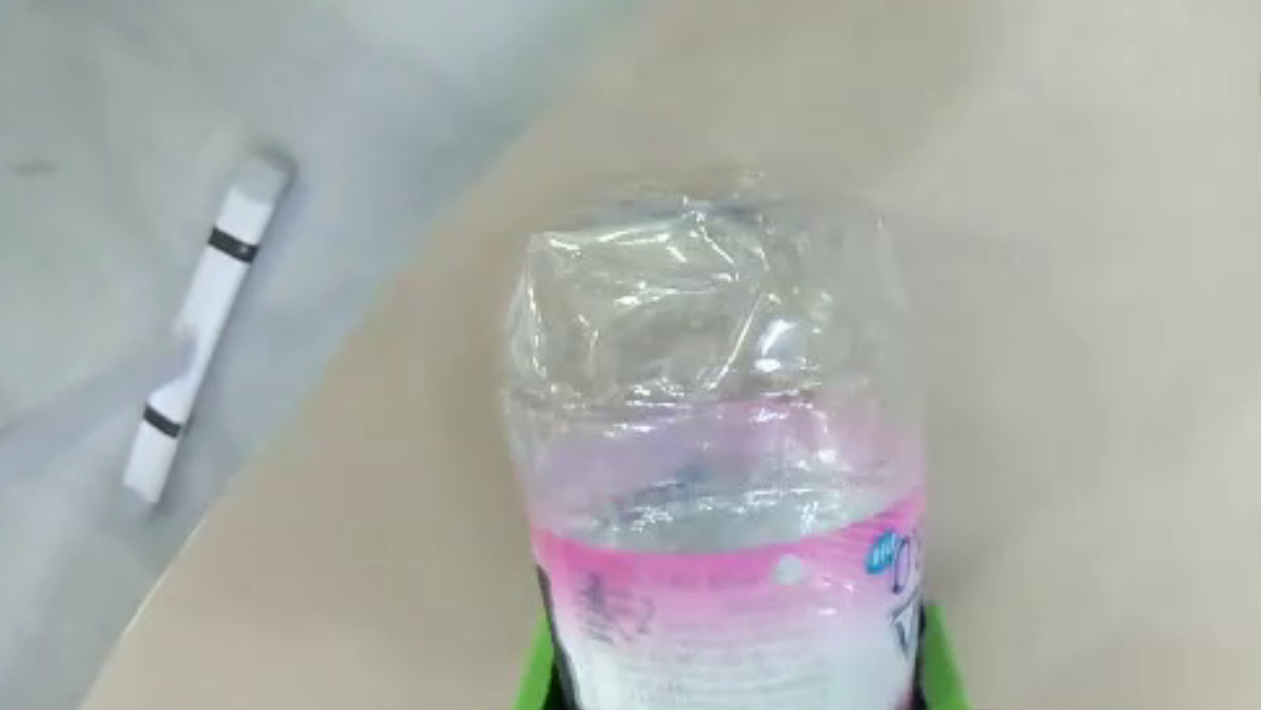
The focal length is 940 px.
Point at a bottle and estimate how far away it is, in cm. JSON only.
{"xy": [713, 417], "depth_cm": 10.5}
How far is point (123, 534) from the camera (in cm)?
112.9
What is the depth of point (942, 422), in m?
0.153
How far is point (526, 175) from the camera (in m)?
0.139
